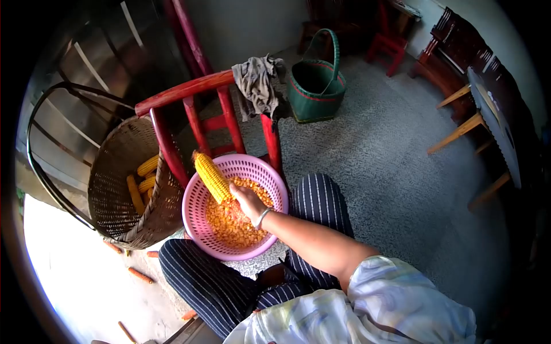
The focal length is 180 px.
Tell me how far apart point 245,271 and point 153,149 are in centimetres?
71.1

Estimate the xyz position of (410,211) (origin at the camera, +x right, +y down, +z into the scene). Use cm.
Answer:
(74.4, 26.2, 83.4)

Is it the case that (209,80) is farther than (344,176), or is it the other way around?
(344,176)

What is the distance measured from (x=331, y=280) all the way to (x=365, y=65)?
1.548 meters

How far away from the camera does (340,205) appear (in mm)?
361

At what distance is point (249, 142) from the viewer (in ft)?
2.925

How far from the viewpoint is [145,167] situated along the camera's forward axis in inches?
26.20

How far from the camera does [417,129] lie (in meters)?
1.075

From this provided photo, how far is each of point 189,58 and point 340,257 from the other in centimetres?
92.6

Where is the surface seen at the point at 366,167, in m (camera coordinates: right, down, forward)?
(0.442, 0.002, 0.899)

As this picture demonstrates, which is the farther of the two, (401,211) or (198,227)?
(401,211)

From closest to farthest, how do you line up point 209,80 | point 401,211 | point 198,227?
point 209,80 < point 198,227 < point 401,211

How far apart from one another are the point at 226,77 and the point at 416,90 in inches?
71.52

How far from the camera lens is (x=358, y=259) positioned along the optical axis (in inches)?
9.94

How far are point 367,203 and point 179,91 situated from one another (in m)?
0.908

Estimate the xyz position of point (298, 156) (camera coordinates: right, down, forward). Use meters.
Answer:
(0.067, -0.053, 0.890)

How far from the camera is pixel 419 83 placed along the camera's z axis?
4.601 feet

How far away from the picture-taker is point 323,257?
28.8 cm

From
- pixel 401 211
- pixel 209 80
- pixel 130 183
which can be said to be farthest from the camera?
pixel 401 211

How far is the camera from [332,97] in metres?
0.733

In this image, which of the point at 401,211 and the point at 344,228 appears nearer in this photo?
the point at 344,228

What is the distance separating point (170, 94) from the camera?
0.324m

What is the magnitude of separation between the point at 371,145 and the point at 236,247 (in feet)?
2.926
